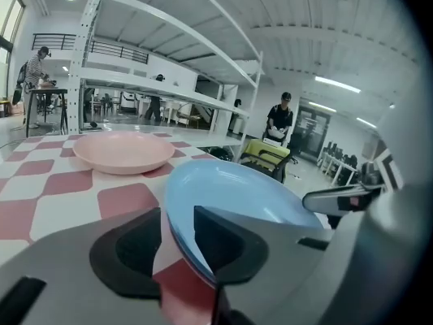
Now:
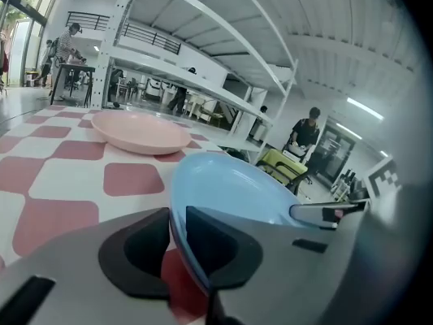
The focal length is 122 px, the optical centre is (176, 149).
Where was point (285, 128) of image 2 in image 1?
[261, 117]
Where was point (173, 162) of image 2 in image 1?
[162, 176]
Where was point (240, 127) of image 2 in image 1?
[218, 124]
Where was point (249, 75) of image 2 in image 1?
[219, 74]
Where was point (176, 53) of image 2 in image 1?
[145, 62]
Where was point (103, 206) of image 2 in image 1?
hidden
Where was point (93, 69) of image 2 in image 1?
[65, 91]
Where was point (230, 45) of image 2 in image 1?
[196, 48]
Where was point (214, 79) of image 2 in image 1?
[186, 83]
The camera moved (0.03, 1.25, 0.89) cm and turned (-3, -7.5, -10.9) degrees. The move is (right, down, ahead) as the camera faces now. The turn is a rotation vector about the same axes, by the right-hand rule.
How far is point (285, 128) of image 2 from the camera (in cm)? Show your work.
Same point in image 1: (261, 117)
Lens distortion: too large to triangulate
Depth: about 372.2 cm
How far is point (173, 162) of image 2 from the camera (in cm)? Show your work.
Same point in image 1: (162, 176)
Lens distortion: small
Without the rotation = (162, 176) rotated by (3, 7.5, 10.9) degrees = (174, 168)
Shift in y = 168 - 162 = 6 px, too small to triangulate
Depth: about 24.4 cm
